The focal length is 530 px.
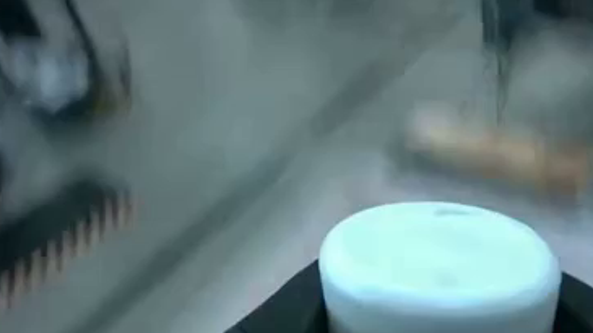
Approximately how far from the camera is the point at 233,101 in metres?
2.85

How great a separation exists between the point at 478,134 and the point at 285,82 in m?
2.20

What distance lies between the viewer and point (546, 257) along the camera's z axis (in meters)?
0.08

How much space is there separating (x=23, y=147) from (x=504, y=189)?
2764 mm

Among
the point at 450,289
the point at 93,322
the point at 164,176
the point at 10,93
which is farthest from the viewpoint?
the point at 10,93

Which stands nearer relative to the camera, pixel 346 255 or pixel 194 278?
pixel 346 255

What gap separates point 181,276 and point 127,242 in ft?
1.10

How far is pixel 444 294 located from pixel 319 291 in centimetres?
2.4

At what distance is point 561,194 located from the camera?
2.198 feet

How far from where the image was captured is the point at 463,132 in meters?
0.79

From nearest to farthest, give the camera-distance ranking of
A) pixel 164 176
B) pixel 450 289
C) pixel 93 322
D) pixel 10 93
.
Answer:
pixel 450 289
pixel 93 322
pixel 164 176
pixel 10 93

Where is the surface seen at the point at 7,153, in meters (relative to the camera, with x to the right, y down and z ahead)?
(-1.428, -0.059, 2.903)

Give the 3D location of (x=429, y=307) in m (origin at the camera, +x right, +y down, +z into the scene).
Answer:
(0.019, 0.020, 0.072)

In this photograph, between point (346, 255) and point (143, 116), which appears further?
point (143, 116)

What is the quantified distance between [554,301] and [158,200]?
2.35 m

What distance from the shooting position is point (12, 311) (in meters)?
2.02

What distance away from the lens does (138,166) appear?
2.57 m

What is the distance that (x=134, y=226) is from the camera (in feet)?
7.35

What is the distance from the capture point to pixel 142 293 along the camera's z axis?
1.94 meters

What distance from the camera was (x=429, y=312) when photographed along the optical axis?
7.1 cm

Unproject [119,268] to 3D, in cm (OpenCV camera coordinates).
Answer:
(-64.3, 38.2, 206.1)

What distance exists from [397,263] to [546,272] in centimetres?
2.3

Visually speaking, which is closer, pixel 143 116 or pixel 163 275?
pixel 163 275
